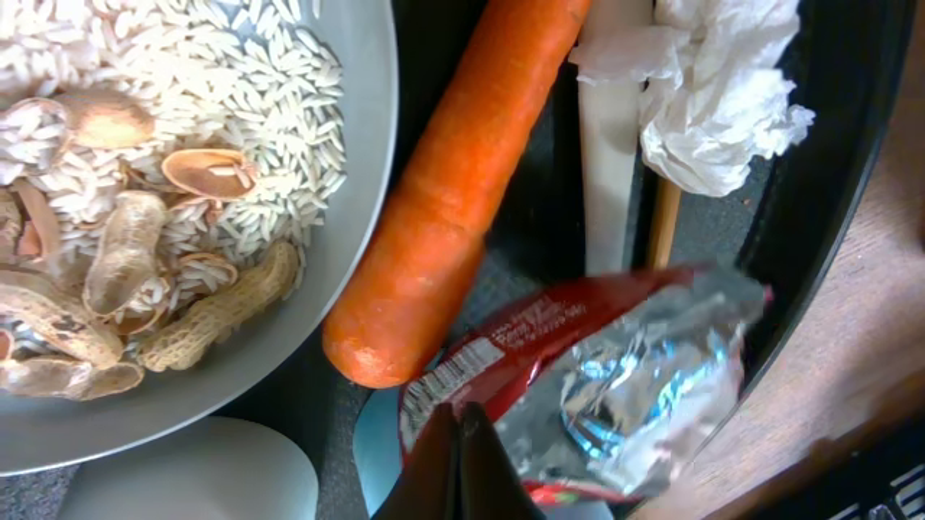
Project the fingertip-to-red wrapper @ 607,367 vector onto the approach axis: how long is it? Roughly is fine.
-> 15 millimetres.
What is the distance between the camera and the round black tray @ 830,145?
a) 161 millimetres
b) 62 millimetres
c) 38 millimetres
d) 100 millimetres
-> a)
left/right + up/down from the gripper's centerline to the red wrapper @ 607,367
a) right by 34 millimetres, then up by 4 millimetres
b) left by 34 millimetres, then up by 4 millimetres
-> a)
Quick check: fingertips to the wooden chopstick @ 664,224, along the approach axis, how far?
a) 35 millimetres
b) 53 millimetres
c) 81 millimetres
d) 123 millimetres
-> c)
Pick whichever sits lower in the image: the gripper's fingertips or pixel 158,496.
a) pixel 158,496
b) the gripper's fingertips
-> a)
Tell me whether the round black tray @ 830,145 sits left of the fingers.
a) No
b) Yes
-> a)
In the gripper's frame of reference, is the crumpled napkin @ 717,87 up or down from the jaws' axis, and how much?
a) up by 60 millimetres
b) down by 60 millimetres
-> a)
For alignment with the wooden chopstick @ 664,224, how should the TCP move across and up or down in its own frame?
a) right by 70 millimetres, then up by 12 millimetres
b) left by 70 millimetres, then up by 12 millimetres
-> a)
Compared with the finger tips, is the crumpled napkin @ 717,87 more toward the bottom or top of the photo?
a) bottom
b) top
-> b)
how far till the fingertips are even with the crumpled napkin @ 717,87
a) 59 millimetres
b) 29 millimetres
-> a)
